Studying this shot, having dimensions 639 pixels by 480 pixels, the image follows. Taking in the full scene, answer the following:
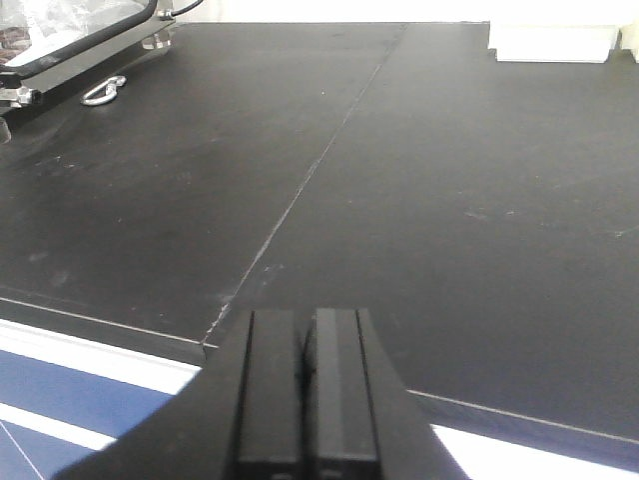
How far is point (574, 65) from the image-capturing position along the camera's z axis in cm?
60.4

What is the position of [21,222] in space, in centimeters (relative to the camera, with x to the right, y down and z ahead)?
(-25.5, 0.4, 44.2)

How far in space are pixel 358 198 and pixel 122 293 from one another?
0.648ft

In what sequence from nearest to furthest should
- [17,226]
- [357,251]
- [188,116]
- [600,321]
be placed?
[600,321]
[357,251]
[17,226]
[188,116]

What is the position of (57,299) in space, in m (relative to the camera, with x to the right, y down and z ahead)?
(-0.177, 0.058, 0.350)

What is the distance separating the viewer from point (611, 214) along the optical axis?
0.359 meters

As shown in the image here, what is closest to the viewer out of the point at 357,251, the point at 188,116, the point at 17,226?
the point at 357,251

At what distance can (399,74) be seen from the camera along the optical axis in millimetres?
648

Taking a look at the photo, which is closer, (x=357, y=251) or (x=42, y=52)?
(x=357, y=251)

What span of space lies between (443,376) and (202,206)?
253 millimetres

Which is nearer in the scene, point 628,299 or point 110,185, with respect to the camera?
point 628,299

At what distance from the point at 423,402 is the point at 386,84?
455 millimetres

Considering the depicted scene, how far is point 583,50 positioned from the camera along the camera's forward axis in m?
0.606

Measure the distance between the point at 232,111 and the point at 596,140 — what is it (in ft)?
1.281

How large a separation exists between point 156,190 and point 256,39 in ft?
1.634

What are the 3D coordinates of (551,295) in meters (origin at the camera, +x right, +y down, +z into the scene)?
(0.147, 0.047, 0.301)

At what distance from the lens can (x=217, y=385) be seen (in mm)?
83

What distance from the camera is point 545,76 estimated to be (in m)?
0.587

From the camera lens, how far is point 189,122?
0.590 m

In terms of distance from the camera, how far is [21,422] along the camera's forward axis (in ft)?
1.778

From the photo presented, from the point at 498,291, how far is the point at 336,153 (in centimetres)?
22.5

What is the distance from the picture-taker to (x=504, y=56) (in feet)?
2.109

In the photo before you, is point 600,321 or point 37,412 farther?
point 37,412
